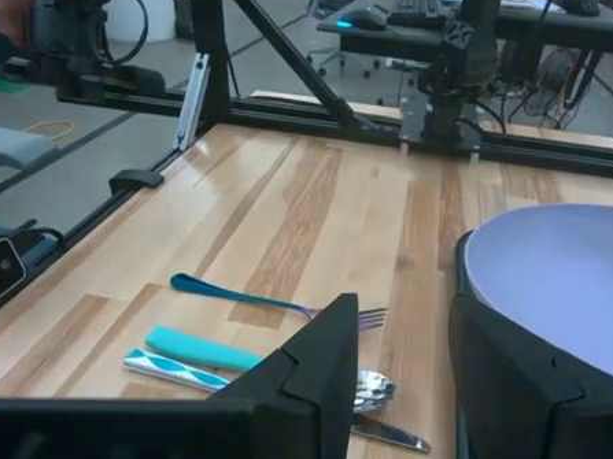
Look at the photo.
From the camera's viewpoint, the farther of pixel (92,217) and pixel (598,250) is pixel (92,217).
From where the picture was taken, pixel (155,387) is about 33.3 centimeters away.
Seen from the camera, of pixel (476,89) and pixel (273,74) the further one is pixel (273,74).
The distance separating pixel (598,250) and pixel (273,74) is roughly 317.7 centimeters.
